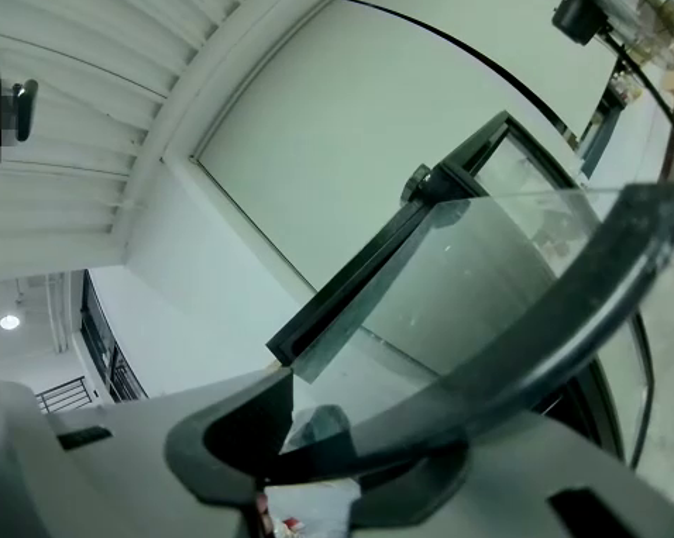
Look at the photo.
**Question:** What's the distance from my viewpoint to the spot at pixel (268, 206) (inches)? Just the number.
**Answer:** 48.5

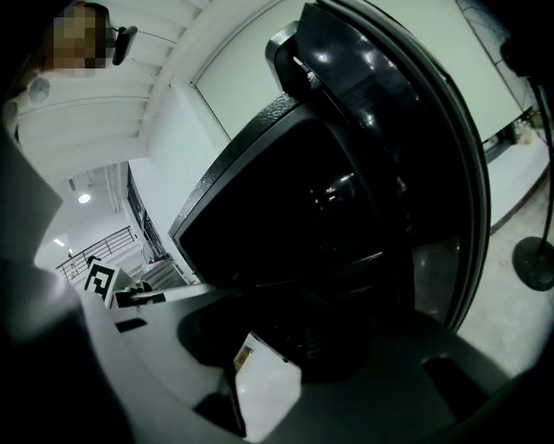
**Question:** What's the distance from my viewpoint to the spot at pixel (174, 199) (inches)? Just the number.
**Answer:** 53.4

